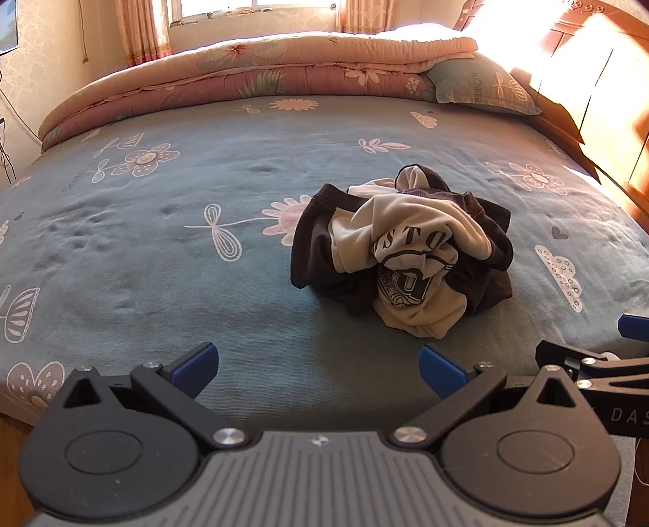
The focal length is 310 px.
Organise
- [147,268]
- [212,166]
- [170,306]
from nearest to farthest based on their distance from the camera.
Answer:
[170,306] → [147,268] → [212,166]

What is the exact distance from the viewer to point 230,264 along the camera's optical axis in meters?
0.372

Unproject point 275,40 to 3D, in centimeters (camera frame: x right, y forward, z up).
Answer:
(-16.6, 85.1, 77.2)

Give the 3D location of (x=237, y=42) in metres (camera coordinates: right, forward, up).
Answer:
(-0.302, 0.852, 0.784)

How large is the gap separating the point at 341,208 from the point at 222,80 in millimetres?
908

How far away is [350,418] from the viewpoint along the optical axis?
9.74 inches

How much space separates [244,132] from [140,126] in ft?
1.440

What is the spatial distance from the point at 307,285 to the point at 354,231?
0.077 m

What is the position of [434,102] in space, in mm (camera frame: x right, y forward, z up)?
(402, 967, 589)

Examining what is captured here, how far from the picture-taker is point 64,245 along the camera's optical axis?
39.9 centimetres

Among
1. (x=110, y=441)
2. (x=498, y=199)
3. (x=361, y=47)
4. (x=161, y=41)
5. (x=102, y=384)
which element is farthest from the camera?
(x=161, y=41)

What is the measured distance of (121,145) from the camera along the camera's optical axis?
0.700m

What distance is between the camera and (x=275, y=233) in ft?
1.365

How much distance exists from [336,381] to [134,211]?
1.433 feet

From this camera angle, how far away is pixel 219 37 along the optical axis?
6.231 ft

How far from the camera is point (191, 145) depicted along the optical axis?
2.129 ft

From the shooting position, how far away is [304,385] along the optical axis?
270mm

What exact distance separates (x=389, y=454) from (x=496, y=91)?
3.882 feet

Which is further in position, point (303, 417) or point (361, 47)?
point (361, 47)

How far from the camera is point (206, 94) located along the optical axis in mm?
911

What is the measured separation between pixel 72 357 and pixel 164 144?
0.589m

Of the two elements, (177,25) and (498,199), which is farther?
(177,25)

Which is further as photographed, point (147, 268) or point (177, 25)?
point (177, 25)
